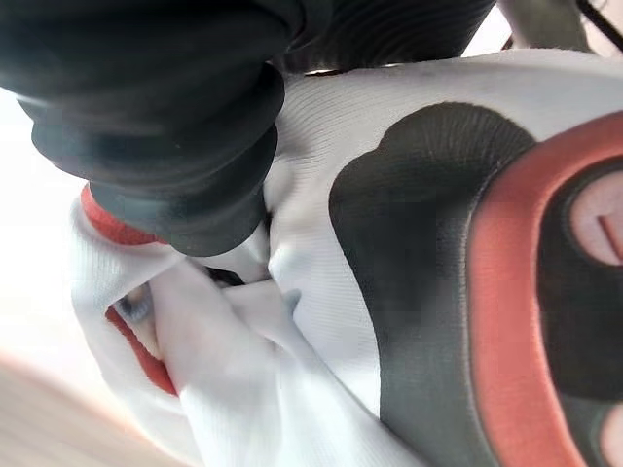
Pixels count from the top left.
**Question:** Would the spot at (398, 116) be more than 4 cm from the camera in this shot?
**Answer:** Yep.

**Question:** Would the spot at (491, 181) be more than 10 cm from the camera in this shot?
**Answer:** Nope.

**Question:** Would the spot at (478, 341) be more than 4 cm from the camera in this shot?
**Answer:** Yep.

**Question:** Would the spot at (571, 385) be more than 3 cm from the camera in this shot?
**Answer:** Yep.

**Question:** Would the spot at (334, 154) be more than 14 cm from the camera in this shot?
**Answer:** Nope.

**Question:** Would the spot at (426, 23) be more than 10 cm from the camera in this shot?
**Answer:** Nope.

